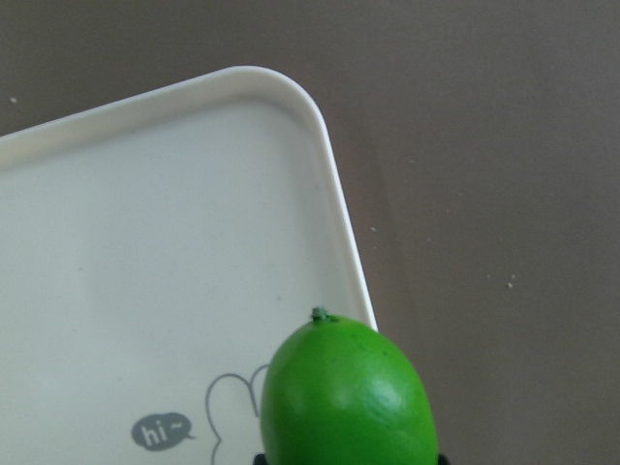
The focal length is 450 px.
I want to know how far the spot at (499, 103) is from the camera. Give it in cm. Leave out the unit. 17.9
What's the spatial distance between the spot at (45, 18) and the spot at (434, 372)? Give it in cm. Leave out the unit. 23.6
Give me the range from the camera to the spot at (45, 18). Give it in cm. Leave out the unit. 20.8
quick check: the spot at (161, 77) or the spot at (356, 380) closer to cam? spot at (356, 380)
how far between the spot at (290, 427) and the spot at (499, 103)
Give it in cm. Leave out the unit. 14.5
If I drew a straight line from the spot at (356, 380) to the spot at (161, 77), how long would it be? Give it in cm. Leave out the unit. 15.7
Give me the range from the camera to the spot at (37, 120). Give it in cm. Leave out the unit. 20.9
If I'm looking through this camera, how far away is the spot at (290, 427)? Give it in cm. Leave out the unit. 11.5
